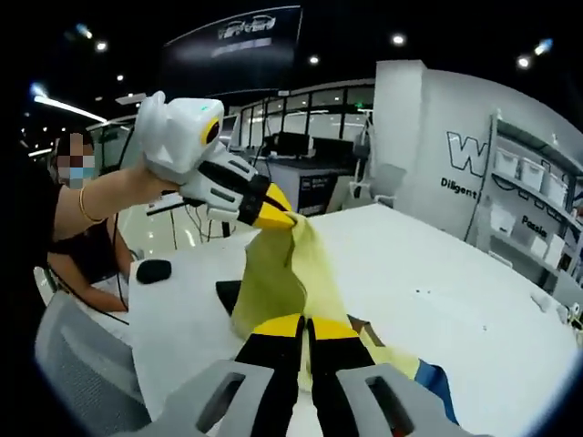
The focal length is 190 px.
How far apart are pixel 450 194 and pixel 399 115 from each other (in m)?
1.20

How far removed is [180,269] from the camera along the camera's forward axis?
1.282ft

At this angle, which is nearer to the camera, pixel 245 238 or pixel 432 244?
pixel 245 238

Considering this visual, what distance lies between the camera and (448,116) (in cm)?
160.9

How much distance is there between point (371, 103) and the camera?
2.81 m

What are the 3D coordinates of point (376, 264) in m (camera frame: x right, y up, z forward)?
(0.207, -0.101, 0.500)

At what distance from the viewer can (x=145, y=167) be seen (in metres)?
0.14

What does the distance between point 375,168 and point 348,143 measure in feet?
3.48

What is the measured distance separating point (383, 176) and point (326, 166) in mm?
782

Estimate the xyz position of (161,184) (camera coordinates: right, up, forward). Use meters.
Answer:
(-0.142, 0.045, 0.154)

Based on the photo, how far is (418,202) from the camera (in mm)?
2258

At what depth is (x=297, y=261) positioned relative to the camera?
0.19 m

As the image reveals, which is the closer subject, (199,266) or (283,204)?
(283,204)

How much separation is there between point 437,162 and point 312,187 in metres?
1.69

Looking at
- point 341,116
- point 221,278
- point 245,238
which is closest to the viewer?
point 221,278

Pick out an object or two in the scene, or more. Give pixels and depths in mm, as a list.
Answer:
- black computer mouse (153,270): 336 mm

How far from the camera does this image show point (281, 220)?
0.21 m

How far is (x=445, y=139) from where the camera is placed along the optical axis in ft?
5.75
